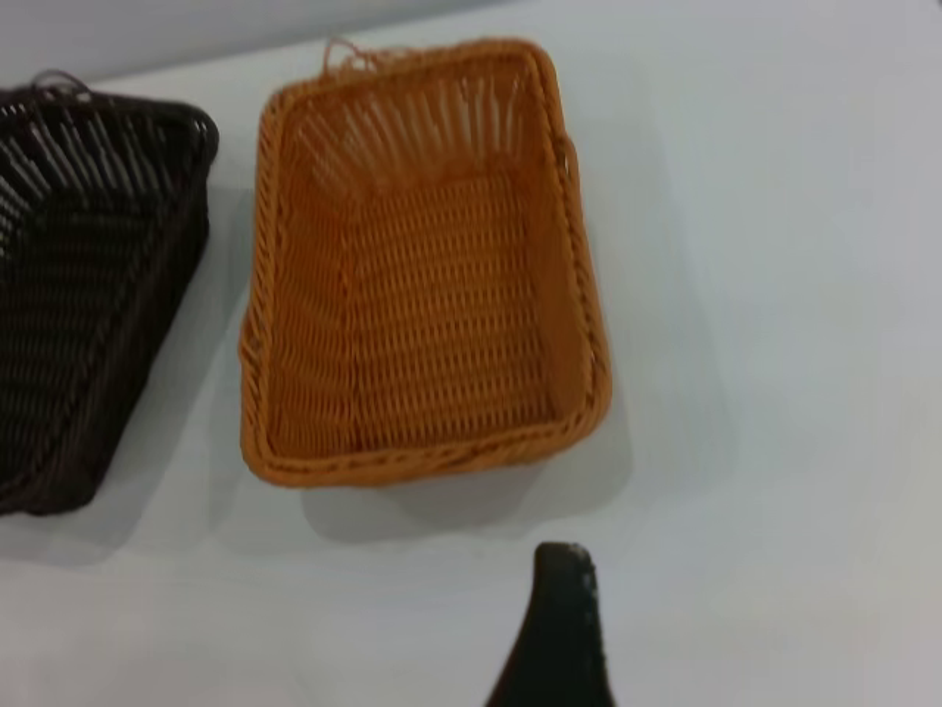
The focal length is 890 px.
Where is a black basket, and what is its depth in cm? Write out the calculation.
Location: (89, 282)
Opposite edges: (109, 95), (109, 466)
Span in the image = 466 - 95 = 371 px
Actual span ≈ 26.3 cm
Depth = focal length × actual span / span in the image = 890 × 26.3 / 371 = 63.1 cm
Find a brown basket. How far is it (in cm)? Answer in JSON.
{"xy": [420, 282], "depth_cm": 58.8}
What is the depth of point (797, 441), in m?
0.495
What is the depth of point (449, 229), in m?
0.607
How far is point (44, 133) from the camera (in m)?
0.662
